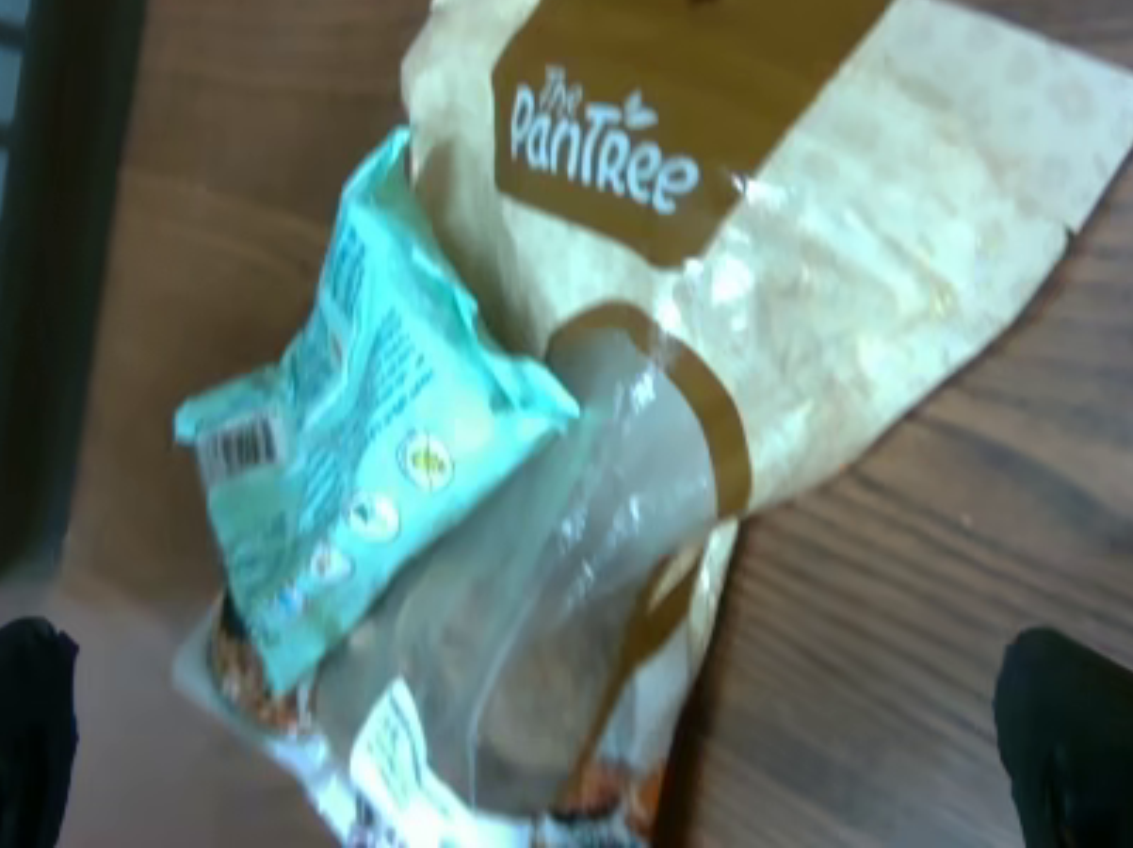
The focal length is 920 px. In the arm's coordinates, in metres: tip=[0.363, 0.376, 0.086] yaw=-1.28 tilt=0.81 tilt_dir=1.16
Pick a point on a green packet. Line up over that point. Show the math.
Green packet: pixel (357, 442)
Where the gripper would land: (883, 551)
Offset right in the picture ≈ -0.093 m
Offset up in the picture ≈ 0.018 m
Picture right, in the arm's axes = (cos(yaw), sin(yaw)) = (cos(-1.28), sin(-1.28)) = (0.287, -0.958)
Picture up, in the arm's axes = (-sin(yaw), cos(yaw)) = (0.958, 0.287)
Move = offset right * picture right + offset up * picture up = -0.093 * (0.287, -0.958) + 0.018 * (0.958, 0.287) = (-0.009, 0.094) m
Target = tip + move = (0.363, 0.376) + (-0.009, 0.094) = (0.354, 0.470) m
Distance to move = sqrt((-0.009)^2 + 0.094^2) = 0.094 m
Lined up before moving (within 0.02 m)? 0.094 >= 0.02, so no
